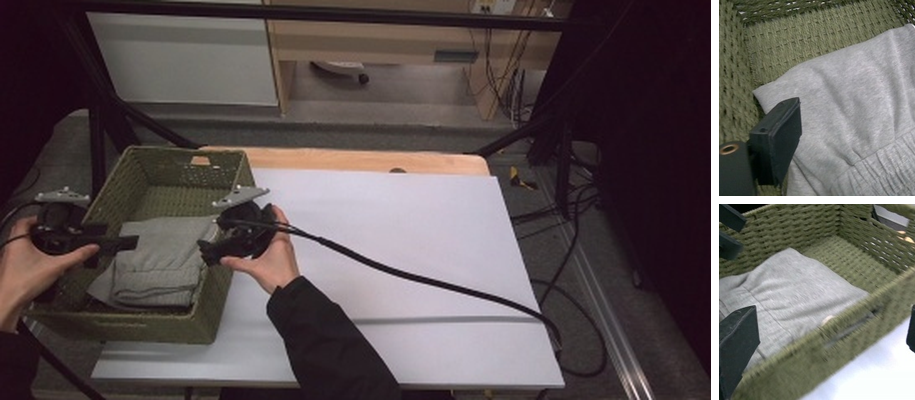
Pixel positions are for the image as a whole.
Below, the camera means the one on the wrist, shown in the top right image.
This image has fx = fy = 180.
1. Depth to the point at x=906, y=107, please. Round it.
19 cm
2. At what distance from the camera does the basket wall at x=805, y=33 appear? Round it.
28 cm
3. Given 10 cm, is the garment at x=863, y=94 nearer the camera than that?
no
